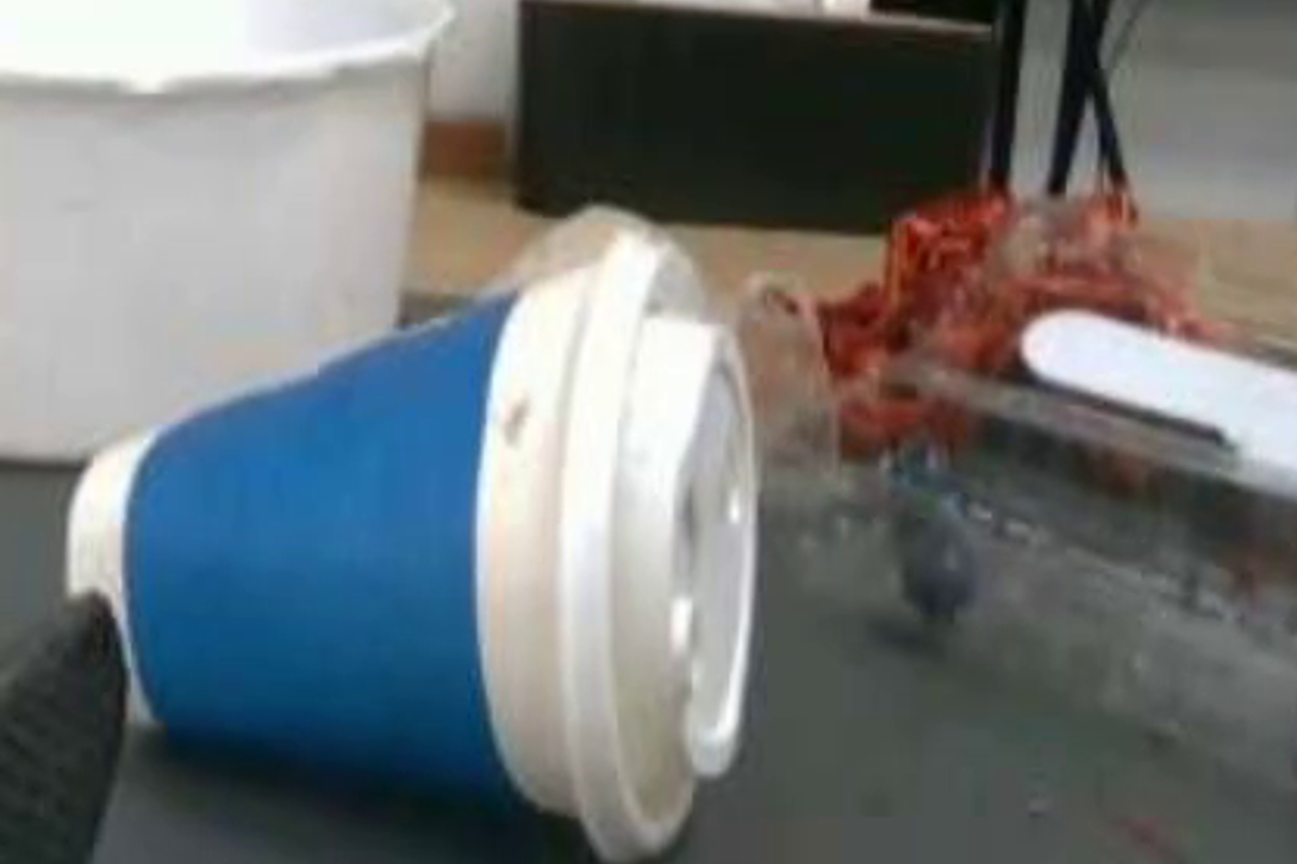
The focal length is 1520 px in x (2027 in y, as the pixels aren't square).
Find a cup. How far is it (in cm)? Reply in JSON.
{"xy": [447, 563], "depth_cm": 25.5}
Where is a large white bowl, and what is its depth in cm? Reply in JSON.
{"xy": [82, 188], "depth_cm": 39.8}
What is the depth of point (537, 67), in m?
0.695
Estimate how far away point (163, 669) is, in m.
0.291
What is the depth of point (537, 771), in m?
0.258
